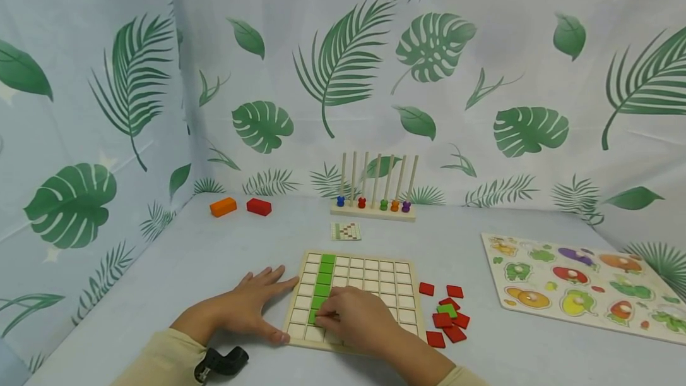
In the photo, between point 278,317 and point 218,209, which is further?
point 218,209

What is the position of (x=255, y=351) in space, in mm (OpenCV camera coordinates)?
(-128, 257, 437)

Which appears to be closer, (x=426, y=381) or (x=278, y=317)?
(x=426, y=381)

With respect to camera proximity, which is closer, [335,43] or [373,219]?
[335,43]

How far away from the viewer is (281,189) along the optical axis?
82.2 cm

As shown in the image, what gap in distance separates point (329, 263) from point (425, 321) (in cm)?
20.4

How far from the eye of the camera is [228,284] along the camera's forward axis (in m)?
0.56

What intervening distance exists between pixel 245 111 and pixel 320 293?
466mm

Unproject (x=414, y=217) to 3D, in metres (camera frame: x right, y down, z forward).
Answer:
(0.173, 0.066, 0.765)

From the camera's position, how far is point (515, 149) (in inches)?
28.91

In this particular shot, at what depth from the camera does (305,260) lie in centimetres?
61.5

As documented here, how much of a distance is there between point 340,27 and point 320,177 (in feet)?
1.23

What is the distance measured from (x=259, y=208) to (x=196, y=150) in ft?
0.77

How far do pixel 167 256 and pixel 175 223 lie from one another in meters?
0.12

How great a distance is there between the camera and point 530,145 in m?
0.72

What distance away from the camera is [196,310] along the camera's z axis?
42.4 centimetres

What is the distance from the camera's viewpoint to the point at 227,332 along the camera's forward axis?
0.44 m

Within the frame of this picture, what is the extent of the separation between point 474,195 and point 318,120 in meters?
0.45

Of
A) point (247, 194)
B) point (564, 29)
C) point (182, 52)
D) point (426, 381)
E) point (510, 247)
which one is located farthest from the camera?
point (247, 194)

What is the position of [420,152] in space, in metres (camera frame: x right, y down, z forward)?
(0.178, -0.105, 0.729)

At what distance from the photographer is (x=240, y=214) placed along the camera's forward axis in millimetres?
749

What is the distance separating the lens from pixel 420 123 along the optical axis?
68.9 centimetres

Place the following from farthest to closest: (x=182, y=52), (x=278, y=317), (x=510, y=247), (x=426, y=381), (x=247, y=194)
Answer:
(x=247, y=194) > (x=510, y=247) > (x=182, y=52) > (x=278, y=317) > (x=426, y=381)
